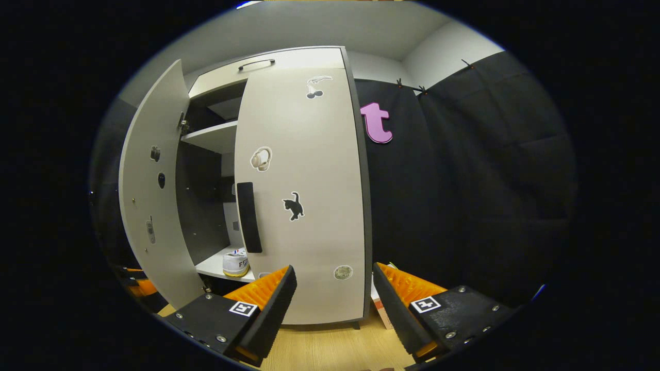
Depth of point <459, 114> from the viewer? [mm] 665 mm
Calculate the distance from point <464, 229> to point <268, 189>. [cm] 97.5 cm
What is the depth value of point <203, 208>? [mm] 451 mm
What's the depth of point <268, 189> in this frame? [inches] 12.2 in
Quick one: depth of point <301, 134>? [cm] 32.2 cm
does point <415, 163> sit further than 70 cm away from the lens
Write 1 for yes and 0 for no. 1
